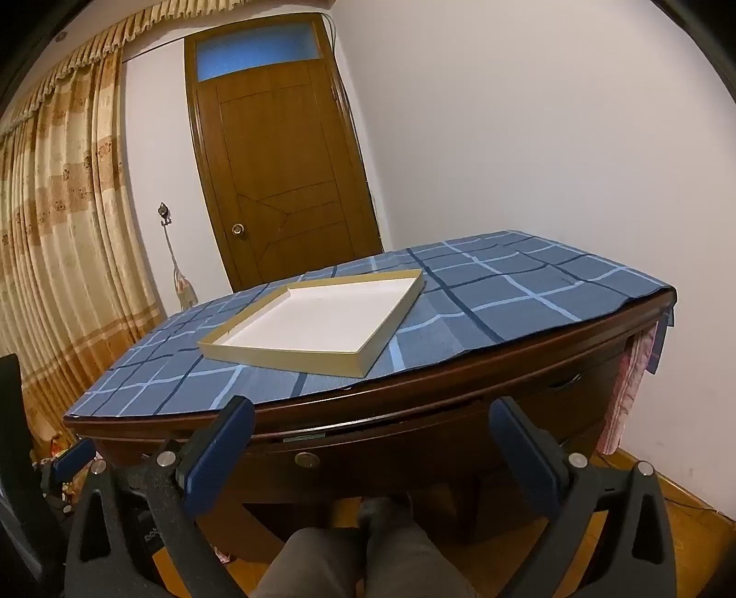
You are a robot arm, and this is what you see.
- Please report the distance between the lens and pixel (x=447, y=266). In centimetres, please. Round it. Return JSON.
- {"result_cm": 54}
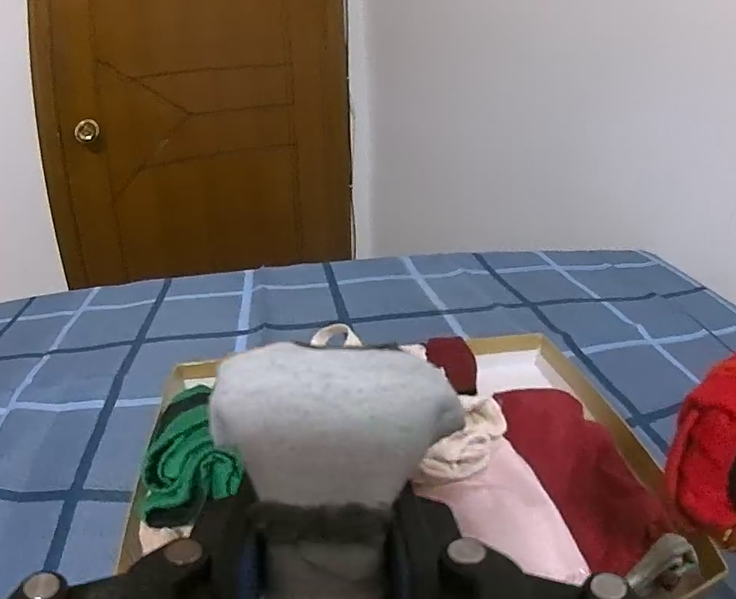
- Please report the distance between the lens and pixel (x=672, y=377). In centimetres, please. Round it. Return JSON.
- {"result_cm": 38}
